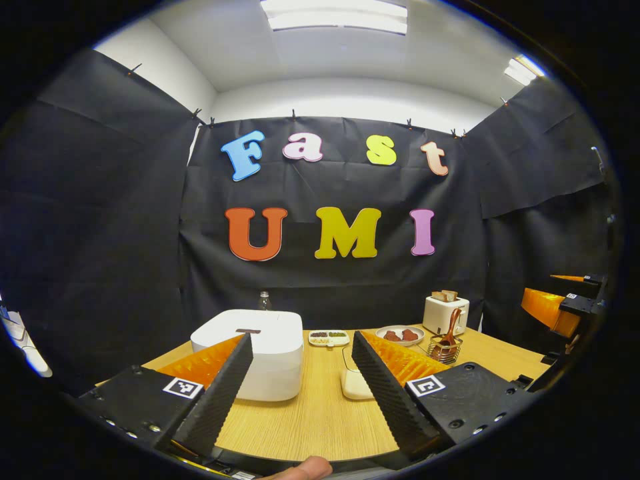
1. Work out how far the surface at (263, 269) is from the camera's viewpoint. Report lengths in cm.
99.2 cm
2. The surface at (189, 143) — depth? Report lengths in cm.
92.8 cm
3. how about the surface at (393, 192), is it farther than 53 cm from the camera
Yes
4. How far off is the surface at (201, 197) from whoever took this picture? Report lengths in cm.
96.6 cm
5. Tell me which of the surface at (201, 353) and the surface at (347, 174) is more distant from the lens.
The surface at (347, 174)
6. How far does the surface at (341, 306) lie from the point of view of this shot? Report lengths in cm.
103.1 cm
